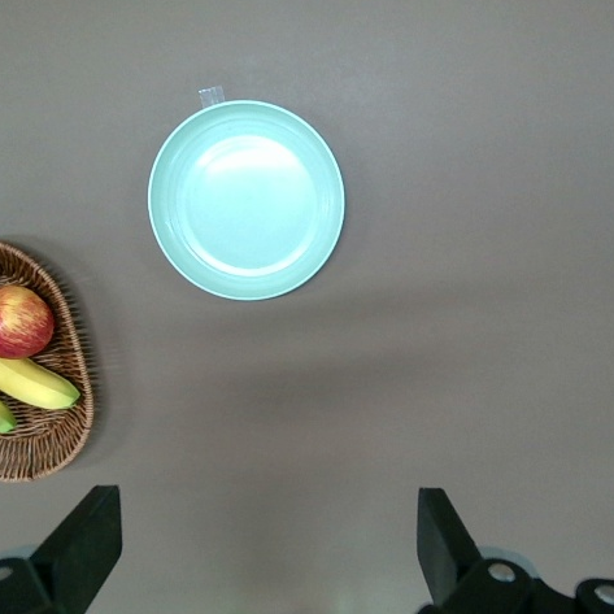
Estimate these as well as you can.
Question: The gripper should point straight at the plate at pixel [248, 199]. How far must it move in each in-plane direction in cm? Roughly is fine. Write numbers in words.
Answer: Left by five centimetres; up by fourteen centimetres.

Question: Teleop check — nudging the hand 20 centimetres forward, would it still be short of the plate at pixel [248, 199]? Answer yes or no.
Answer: Yes.

